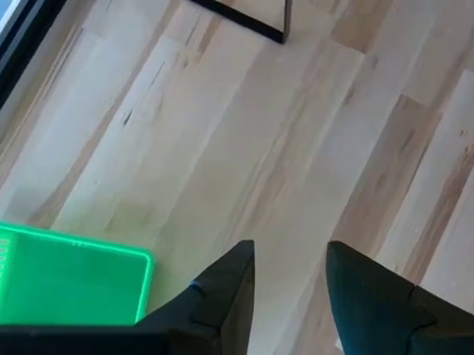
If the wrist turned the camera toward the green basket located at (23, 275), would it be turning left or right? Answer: Left.
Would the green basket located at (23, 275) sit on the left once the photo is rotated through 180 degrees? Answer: No.
